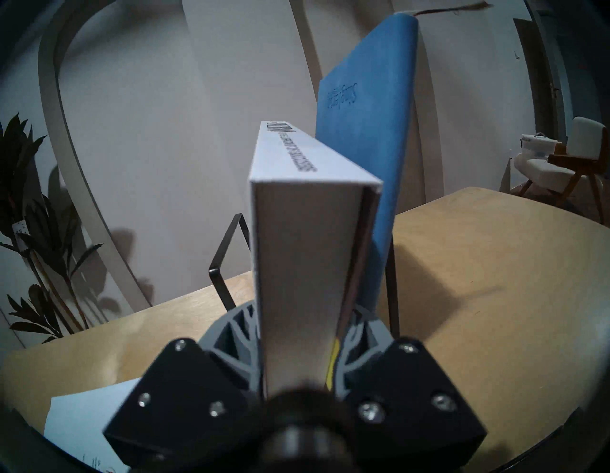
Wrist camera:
### How far away from the viewer does the surface at x=92, y=101 sit in m?
about 0.95 meters

### Any idea how far the surface at x=482, y=118 is from the surface at x=92, y=101 in m?
about 2.46 meters

### The surface at x=187, y=195 and the surface at x=503, y=143: distance in m?
about 2.35 meters

### For the surface at x=503, y=143 and the surface at x=490, y=385, how much farther from the camera is the first in m?
about 1.44 meters

### Estimate the camera's range to the surface at x=187, y=195. Report lengths in m.
about 1.24 meters

### how far is the surface at x=490, y=385 from the surface at x=230, y=189 in real life
Report lengths in m.
about 1.33 meters

### is the camera less than 2 meters away from the surface at x=230, y=189
yes

### What's the depth of the surface at x=479, y=257 in this frame in m?
about 0.28 meters

